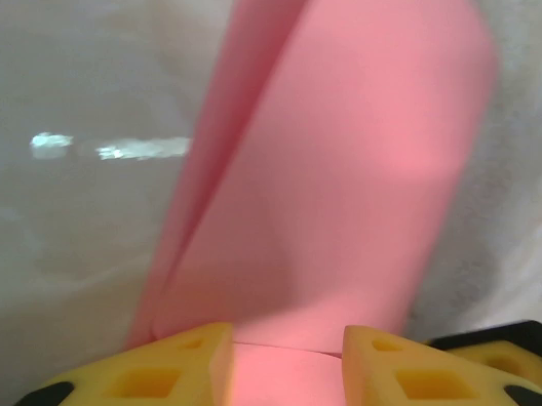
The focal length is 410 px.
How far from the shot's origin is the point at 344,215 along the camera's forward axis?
115mm

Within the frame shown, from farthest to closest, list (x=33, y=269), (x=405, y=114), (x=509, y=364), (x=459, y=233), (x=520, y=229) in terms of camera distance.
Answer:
(x=520, y=229)
(x=459, y=233)
(x=405, y=114)
(x=509, y=364)
(x=33, y=269)

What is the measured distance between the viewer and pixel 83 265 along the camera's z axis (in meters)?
0.073

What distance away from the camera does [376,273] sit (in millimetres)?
129

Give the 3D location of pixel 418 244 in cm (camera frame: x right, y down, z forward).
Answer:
(5.2, 1.5, 14.2)

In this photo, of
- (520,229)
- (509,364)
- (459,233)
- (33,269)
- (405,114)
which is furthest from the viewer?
(520,229)

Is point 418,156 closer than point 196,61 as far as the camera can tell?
No

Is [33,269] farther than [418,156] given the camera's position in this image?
No

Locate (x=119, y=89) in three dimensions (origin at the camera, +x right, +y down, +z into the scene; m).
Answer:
(-0.027, -0.020, 0.071)

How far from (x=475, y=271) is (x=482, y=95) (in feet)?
0.255

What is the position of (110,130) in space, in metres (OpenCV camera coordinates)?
(-0.028, -0.013, 0.072)

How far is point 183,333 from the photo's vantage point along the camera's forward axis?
8.4cm

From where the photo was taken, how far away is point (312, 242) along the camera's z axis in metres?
0.109

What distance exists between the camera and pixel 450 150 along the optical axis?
14.3 centimetres

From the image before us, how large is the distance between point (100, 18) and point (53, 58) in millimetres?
10

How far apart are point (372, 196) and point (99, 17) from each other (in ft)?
0.278

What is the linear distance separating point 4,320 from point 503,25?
0.603 ft

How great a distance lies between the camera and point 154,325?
0.277 feet

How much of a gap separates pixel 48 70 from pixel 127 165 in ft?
0.065

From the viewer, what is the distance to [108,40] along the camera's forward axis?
6.8 centimetres

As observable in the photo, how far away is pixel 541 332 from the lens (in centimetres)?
10.5
